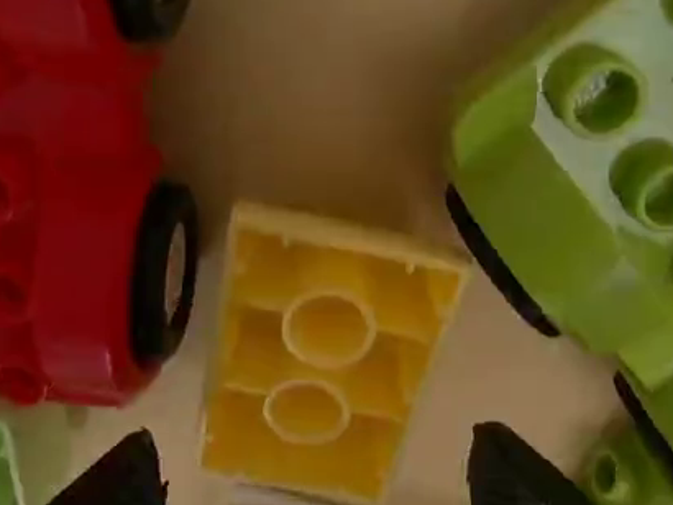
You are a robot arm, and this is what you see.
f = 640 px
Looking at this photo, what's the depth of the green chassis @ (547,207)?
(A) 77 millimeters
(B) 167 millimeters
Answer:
(A) 77 millimeters
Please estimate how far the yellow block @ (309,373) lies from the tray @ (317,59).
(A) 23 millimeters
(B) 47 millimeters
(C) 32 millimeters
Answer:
(B) 47 millimeters
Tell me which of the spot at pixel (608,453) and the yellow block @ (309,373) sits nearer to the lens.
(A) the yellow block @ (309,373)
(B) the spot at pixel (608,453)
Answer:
(A) the yellow block @ (309,373)
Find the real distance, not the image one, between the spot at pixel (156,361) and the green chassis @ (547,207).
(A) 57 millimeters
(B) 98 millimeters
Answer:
(A) 57 millimeters
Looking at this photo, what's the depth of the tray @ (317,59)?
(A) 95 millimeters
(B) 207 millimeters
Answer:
(A) 95 millimeters
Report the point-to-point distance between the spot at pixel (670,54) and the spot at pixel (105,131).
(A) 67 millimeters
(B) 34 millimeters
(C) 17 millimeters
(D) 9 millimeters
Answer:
(A) 67 millimeters
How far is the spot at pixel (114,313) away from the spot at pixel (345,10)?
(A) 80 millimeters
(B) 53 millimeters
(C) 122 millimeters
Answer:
(B) 53 millimeters
